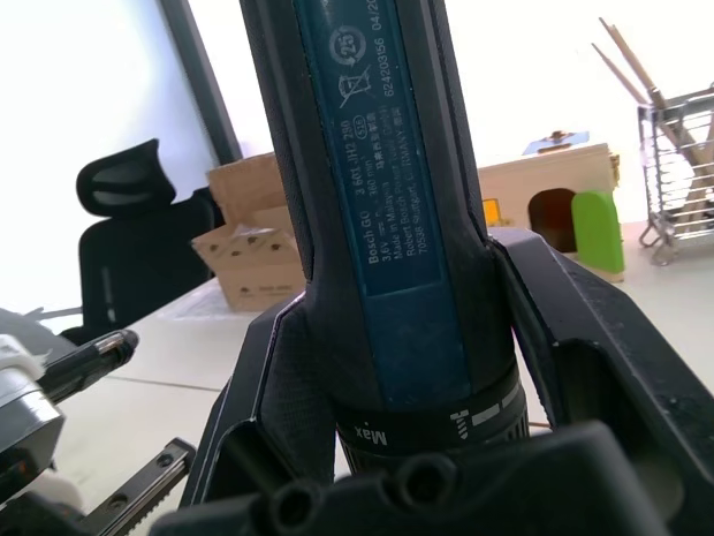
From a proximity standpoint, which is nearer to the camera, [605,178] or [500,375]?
[500,375]

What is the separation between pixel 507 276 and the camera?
0.233 ft

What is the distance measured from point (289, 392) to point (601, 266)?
386mm

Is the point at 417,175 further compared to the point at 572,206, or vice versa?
the point at 572,206

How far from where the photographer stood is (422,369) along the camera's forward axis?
7.4 centimetres

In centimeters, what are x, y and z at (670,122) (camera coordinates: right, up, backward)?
(26.9, 12.5, -37.7)

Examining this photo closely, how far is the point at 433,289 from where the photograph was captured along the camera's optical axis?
0.235 ft

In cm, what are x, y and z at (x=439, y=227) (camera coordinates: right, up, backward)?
(1.3, 0.6, -7.0)

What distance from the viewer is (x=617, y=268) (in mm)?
377

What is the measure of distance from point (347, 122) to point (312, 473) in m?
0.05

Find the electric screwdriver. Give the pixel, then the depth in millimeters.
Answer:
(380, 219), 69 millimeters

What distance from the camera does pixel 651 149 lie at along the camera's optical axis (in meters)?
0.39

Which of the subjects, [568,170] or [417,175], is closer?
[417,175]

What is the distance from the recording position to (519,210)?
410mm

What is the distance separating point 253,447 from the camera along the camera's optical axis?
6.3 cm

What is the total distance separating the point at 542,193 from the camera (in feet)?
1.32
